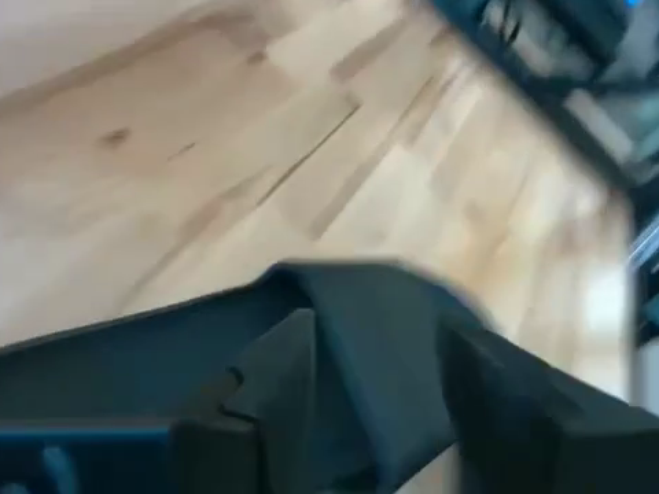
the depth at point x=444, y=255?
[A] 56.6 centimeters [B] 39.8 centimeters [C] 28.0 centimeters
B
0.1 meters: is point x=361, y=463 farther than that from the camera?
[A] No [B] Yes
B
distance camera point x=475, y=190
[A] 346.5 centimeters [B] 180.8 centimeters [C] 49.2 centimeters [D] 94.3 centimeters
C
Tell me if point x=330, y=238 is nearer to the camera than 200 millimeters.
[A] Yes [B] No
B
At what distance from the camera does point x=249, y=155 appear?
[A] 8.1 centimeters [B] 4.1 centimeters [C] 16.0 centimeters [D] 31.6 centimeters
D
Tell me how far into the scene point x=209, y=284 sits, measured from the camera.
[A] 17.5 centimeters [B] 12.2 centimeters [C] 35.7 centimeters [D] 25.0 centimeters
D
